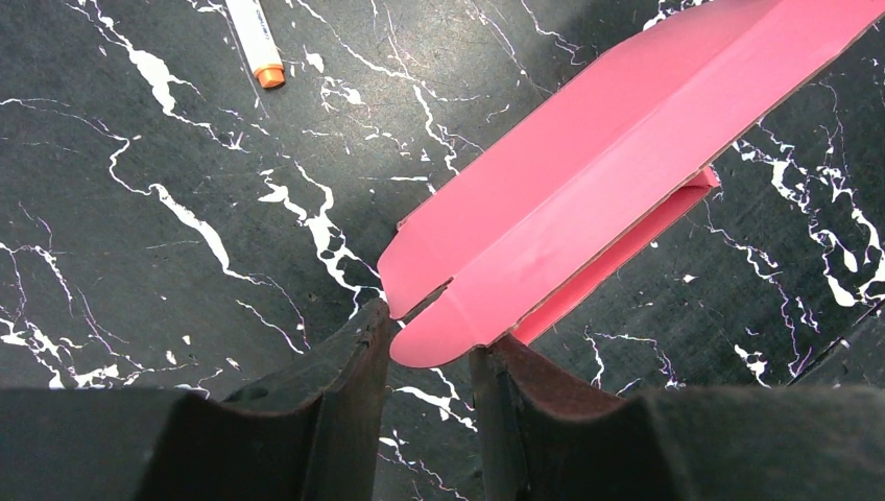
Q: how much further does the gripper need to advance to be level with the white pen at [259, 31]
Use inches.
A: 4.3 in more.
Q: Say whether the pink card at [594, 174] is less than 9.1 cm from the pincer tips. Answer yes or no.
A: yes
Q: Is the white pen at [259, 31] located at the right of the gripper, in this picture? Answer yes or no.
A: no
